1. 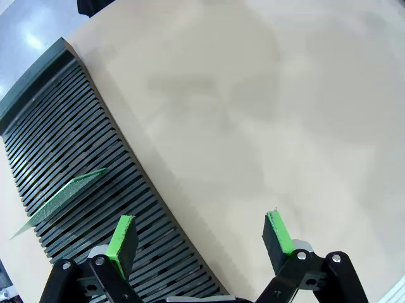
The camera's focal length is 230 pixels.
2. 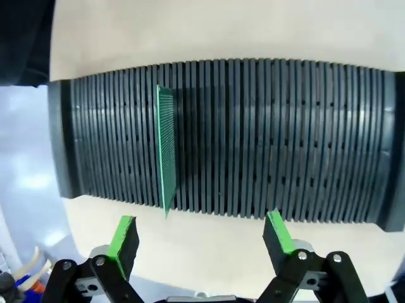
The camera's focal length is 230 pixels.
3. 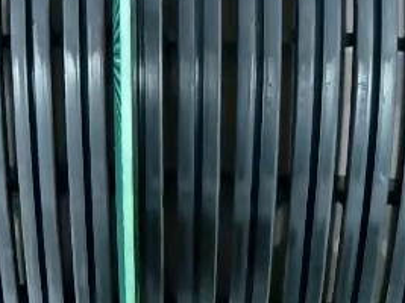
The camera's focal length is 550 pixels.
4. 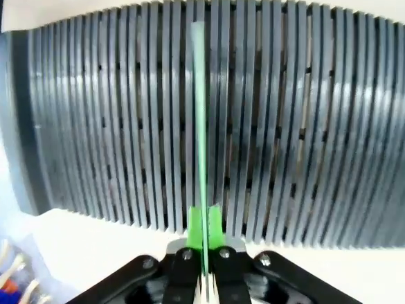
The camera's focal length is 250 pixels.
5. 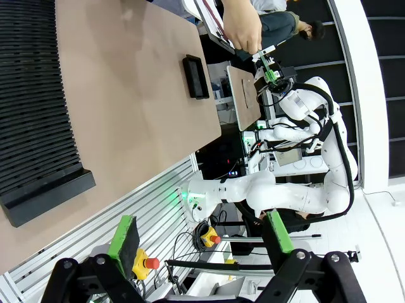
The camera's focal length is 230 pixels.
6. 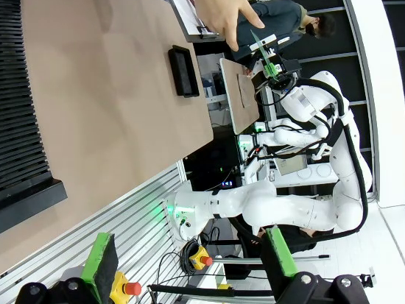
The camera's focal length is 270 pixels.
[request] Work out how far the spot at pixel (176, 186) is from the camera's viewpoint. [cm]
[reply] ~110.9 centimetres
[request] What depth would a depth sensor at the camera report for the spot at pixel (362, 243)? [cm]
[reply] ~333.4 centimetres
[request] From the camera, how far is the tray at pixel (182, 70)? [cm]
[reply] ~93.9 centimetres
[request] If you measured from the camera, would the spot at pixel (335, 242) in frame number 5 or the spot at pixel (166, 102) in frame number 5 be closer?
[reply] the spot at pixel (166, 102) in frame number 5
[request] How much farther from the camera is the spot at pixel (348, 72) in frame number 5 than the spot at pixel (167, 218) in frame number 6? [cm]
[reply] 269.7 centimetres
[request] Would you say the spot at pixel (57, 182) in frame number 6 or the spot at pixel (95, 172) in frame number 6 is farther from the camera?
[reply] the spot at pixel (95, 172) in frame number 6
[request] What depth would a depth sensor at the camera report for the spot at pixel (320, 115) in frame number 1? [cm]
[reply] ~24.4 centimetres
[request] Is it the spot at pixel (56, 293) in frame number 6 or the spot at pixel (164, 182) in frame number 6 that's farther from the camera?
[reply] the spot at pixel (164, 182) in frame number 6
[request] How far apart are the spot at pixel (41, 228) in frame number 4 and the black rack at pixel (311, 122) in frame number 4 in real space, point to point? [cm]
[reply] ~33.4 centimetres
